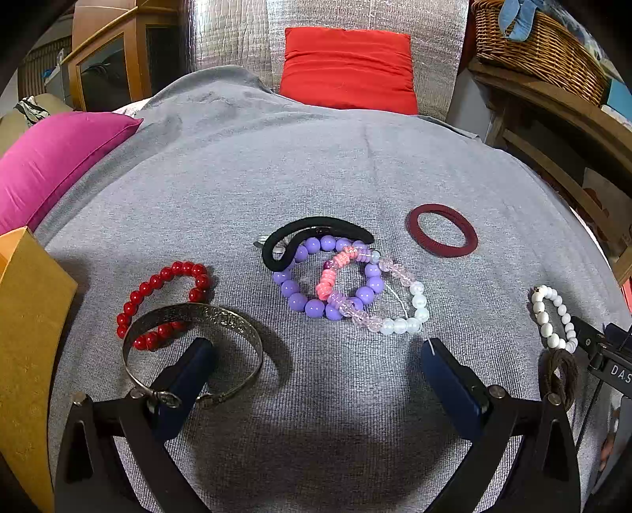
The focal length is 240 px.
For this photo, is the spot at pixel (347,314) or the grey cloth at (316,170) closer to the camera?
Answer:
the spot at pixel (347,314)
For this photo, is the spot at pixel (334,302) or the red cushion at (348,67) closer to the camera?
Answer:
the spot at pixel (334,302)
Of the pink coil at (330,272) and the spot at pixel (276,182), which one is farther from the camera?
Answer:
the spot at pixel (276,182)
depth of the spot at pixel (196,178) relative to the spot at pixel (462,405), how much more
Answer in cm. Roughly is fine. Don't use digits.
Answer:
fourteen centimetres
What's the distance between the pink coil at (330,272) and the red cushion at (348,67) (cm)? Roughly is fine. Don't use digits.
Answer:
sixty-nine centimetres
